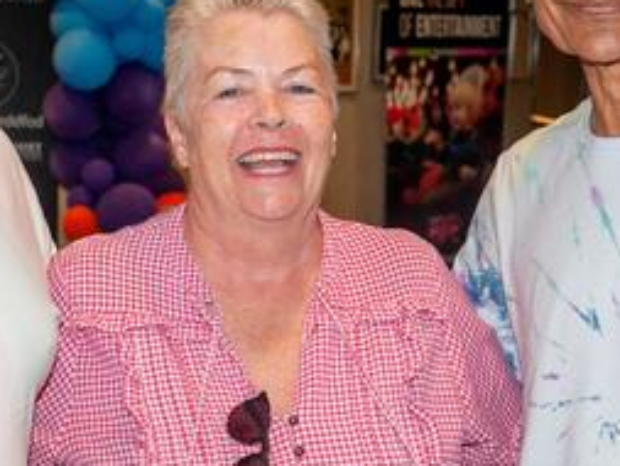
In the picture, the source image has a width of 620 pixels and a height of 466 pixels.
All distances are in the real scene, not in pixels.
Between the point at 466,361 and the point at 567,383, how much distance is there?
0.59 feet

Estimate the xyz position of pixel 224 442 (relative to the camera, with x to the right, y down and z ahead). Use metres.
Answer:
(-0.11, 0.26, 2.00)

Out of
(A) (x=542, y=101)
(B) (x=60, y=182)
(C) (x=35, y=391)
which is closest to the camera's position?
(C) (x=35, y=391)

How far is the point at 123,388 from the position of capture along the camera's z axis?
2.03 meters

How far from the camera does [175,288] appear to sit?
210cm

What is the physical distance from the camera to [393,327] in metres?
2.14

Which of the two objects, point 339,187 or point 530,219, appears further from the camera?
point 339,187

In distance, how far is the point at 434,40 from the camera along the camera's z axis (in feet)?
28.2

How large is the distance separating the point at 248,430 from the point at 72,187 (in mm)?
3373

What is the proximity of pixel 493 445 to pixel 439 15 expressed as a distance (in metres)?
6.53

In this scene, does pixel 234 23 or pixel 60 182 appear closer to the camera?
pixel 234 23

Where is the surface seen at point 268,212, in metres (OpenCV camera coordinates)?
(-0.05, -0.03, 2.06)

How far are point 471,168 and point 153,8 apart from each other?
12.7 ft

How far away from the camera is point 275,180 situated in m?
2.06

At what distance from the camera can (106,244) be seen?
7.11 feet

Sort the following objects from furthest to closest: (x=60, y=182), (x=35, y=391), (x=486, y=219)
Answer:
(x=60, y=182), (x=486, y=219), (x=35, y=391)

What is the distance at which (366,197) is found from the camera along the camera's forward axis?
8574mm

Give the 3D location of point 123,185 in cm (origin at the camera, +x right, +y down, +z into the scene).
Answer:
(-60, -15, 525)

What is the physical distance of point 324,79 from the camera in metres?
2.11

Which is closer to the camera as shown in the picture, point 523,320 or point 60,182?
point 523,320

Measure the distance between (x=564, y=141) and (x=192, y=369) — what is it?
1.93ft

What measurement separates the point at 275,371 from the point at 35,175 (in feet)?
9.97

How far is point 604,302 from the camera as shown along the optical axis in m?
2.02
